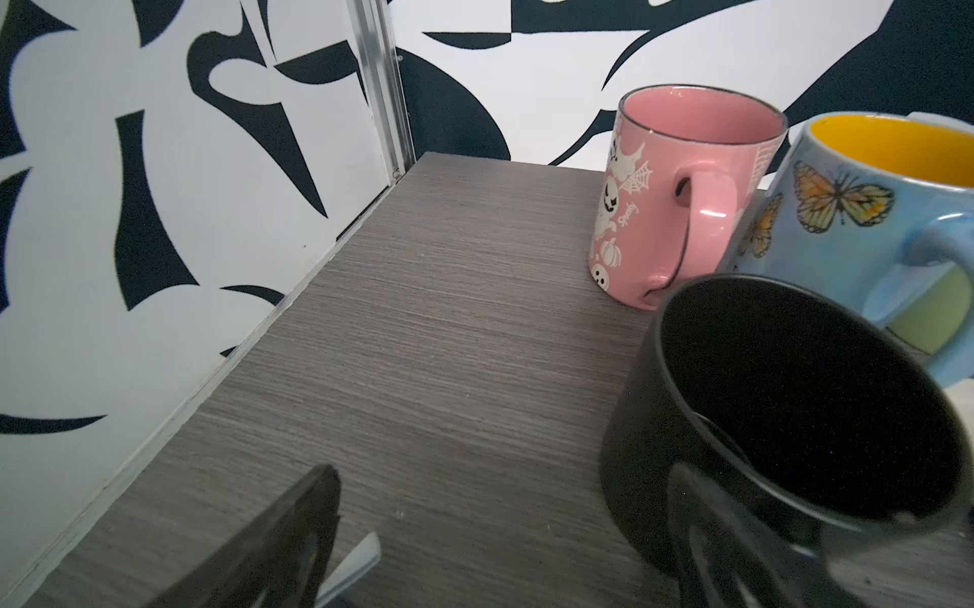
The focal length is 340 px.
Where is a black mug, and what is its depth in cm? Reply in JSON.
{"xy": [786, 452], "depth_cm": 15.1}
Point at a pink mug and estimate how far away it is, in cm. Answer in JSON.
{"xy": [657, 203], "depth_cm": 19.0}
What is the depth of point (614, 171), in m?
0.208
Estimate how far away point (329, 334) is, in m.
0.241
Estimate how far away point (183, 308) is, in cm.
25.3
